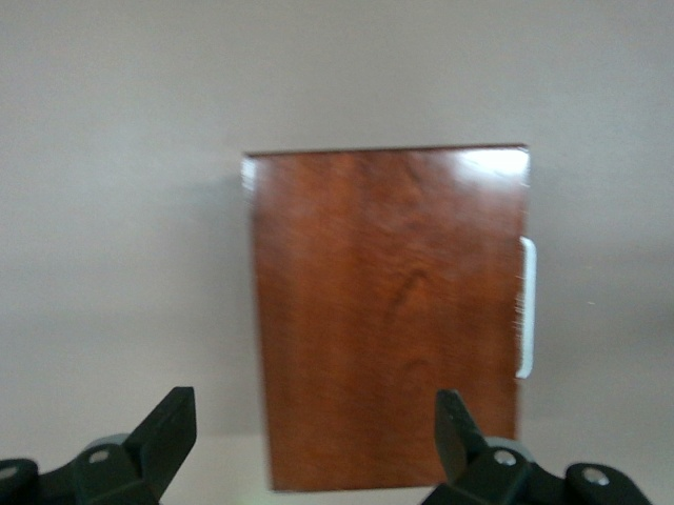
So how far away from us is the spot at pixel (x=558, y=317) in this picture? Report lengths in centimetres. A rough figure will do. 62cm
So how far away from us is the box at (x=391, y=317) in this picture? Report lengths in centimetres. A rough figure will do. 39cm
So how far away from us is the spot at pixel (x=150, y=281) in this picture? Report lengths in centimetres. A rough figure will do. 60cm
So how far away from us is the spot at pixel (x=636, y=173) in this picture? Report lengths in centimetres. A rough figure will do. 58cm
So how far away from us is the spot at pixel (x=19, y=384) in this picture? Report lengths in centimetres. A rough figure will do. 62cm
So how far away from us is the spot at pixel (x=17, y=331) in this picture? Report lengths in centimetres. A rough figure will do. 61cm
